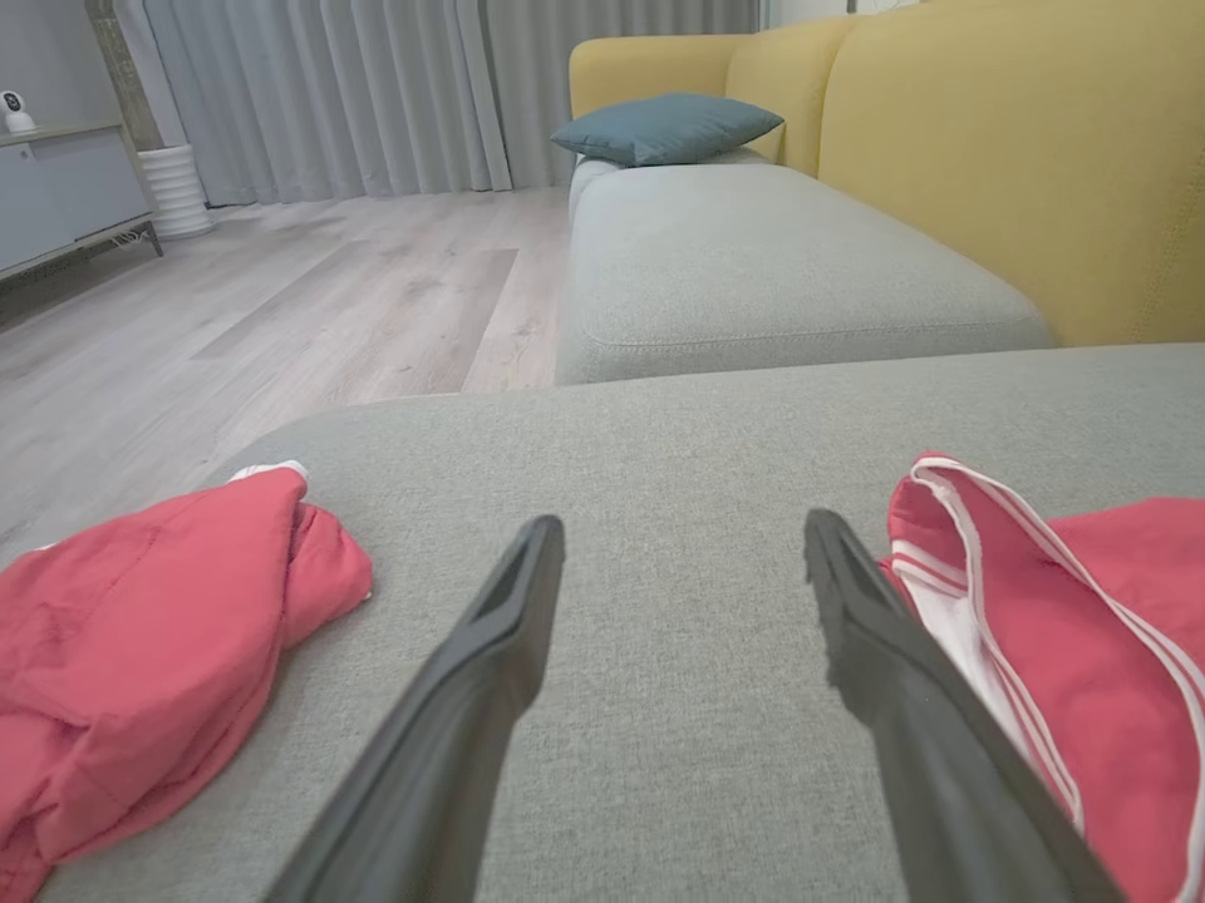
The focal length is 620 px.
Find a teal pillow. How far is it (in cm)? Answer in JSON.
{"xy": [665, 129], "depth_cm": 155.6}
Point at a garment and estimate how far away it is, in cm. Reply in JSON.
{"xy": [119, 641], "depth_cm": 21.6}
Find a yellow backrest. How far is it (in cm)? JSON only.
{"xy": [1167, 154], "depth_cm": 57.4}
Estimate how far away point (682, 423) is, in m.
0.398
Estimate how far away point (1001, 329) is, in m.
0.672
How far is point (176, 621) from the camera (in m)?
0.224
